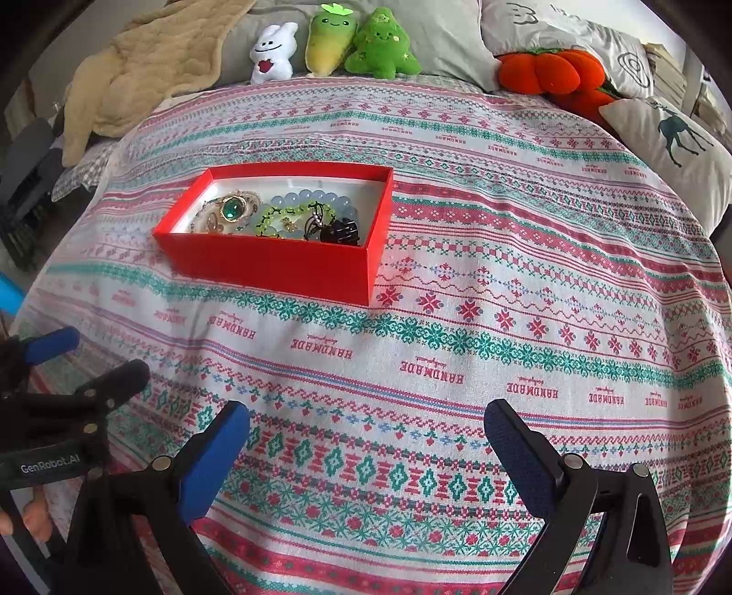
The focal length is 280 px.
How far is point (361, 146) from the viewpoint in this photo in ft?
0.939

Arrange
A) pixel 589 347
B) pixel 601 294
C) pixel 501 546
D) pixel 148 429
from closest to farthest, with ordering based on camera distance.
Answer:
1. pixel 501 546
2. pixel 148 429
3. pixel 589 347
4. pixel 601 294

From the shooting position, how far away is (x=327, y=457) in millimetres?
141

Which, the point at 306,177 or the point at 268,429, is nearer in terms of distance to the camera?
the point at 268,429

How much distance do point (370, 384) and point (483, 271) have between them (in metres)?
0.117

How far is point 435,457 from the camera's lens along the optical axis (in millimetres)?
143

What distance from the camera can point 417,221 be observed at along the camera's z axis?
234 millimetres

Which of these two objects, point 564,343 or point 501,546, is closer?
point 501,546

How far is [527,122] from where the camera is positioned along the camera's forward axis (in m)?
0.294

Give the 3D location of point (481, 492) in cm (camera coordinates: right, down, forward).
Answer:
(6.4, 9.6, 12.9)

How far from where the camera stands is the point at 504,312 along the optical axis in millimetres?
184

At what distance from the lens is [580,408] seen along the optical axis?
5.77 inches

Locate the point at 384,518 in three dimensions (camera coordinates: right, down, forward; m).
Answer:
(0.008, 0.100, 0.119)

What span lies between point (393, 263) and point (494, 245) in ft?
0.279

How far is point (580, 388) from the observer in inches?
6.03

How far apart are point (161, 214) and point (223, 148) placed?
0.131m

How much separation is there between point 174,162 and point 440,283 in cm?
39.3
